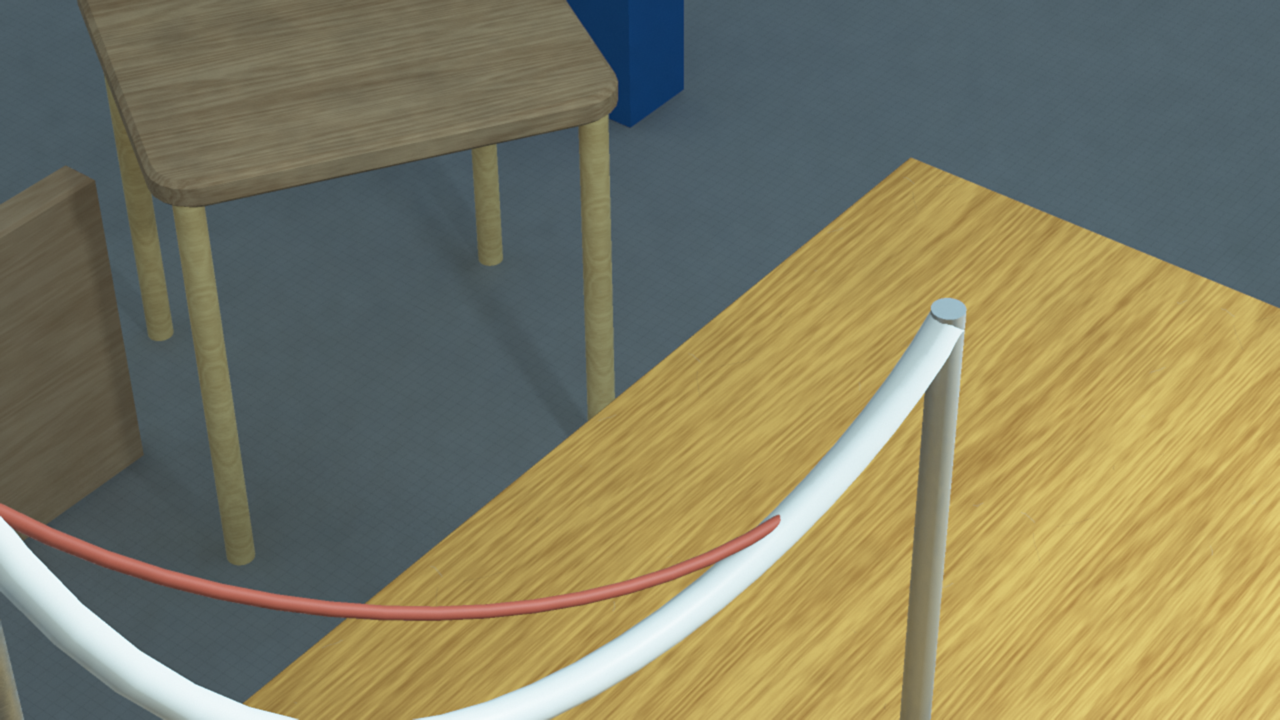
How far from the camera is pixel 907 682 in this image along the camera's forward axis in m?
1.025

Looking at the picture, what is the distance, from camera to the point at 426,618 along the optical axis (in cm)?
82.5

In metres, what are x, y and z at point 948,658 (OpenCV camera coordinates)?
(0.144, 0.139, 1.191)

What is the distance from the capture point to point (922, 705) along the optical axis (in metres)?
1.031

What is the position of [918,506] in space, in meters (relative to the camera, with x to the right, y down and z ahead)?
(0.105, 0.055, 0.967)

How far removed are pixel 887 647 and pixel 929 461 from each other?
26.6 cm

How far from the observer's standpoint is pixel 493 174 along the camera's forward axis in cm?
282.1

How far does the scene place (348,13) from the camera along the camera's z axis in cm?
244.4

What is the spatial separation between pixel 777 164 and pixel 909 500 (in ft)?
5.891

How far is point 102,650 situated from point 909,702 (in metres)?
0.397

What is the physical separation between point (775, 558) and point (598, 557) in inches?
13.37

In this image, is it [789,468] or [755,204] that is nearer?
[789,468]

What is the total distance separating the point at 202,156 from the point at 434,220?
72.2 cm

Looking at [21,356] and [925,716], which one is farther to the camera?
[21,356]

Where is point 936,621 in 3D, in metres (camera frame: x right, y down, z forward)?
(0.116, 0.103, 1.003)

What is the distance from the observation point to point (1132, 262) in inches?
56.20

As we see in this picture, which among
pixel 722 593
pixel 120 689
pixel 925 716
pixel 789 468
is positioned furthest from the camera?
pixel 789 468

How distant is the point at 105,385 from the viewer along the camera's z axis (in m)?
2.552

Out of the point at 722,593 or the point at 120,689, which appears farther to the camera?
the point at 722,593

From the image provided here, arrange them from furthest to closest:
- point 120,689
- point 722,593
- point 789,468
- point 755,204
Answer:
point 755,204 → point 789,468 → point 722,593 → point 120,689

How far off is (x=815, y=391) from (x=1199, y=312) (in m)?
0.222

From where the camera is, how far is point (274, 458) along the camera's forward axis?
264.2cm

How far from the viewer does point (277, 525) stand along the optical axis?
100.88 inches
